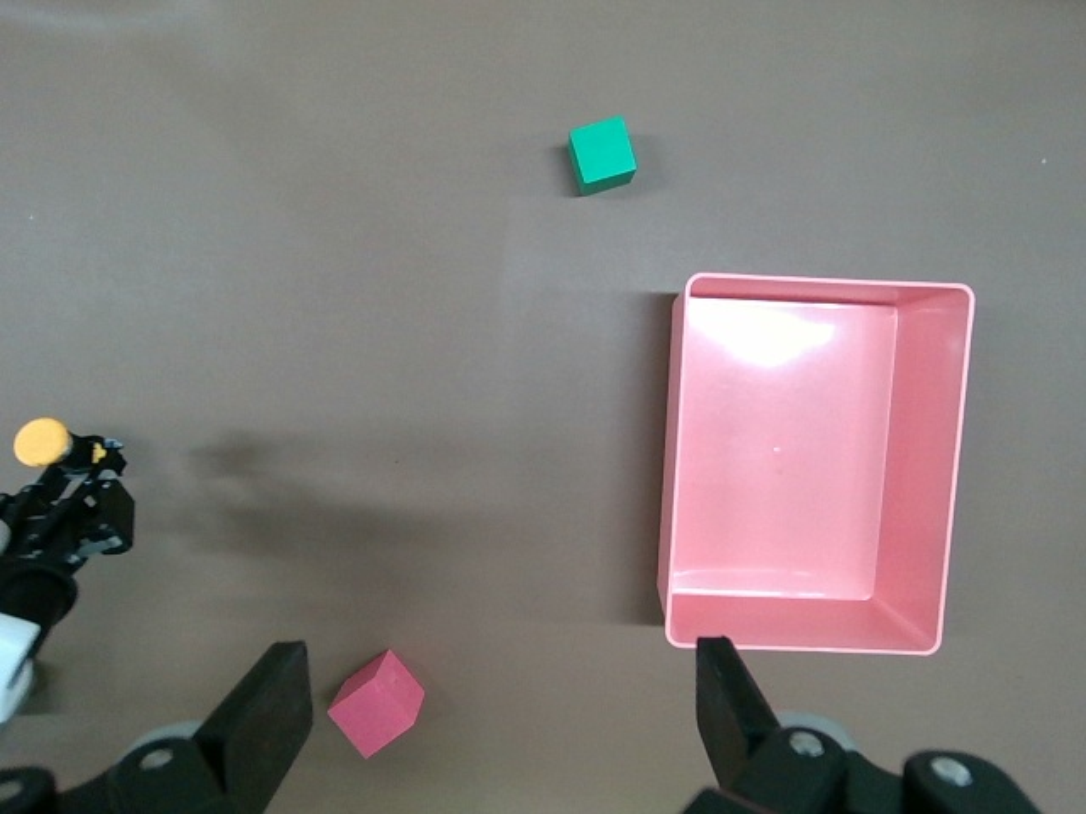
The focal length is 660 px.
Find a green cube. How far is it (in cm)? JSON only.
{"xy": [601, 151], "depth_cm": 57.6}
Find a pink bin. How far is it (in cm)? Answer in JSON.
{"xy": [817, 394], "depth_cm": 64.5}
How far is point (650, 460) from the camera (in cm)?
65.2
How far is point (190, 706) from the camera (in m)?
0.679
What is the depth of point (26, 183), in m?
0.625
